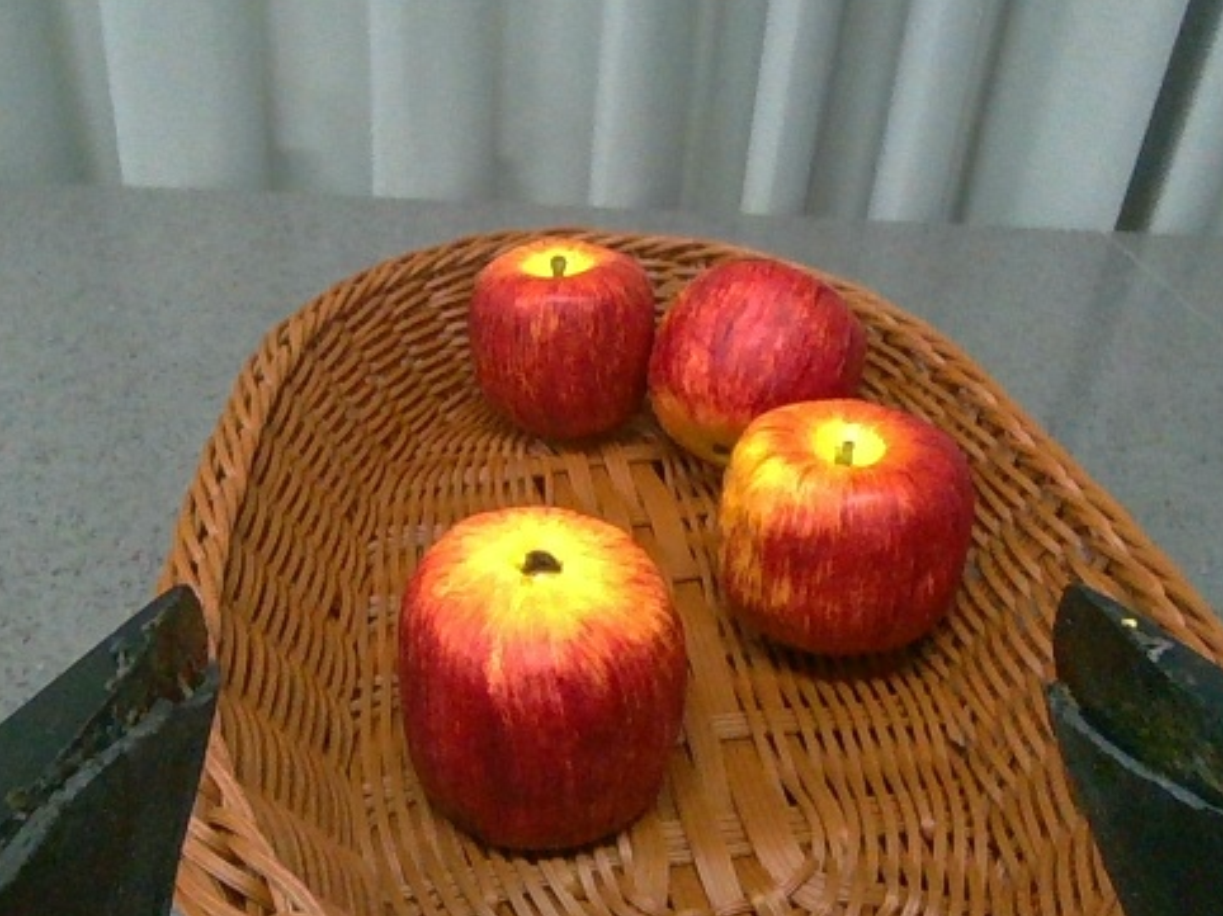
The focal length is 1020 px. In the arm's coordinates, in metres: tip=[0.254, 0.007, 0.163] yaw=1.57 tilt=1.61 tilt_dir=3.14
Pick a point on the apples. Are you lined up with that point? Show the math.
Apples: pixel (544, 673)
Where the gripper would land if lowered vertically: below the picture
Error right in the picture ≈ -0.001 m
Error up in the picture ≈ 0.078 m
Picture right, in the arm's axes = (cos(yaw), sin(yaw)) = (cos(1.57), sin(1.57)) = (0.001, 1.000)
Picture up, in the arm's axes = (-sin(yaw), cos(yaw)) = (-1.000, 0.001)
Move = error right · picture right + error up · picture up = -0.001 · (0.001, 1.000) + 0.078 · (-1.000, 0.001) = (-0.078, -0.001) m
Target = tip + move = (0.254, 0.007) + (-0.078, -0.001) = (0.176, 0.006) m
Length of the move = √((-0.078)² + (-0.001)²) = 0.078 m
Lined up (within 0.02 m)? 0.078 ≥ 0.02, so no
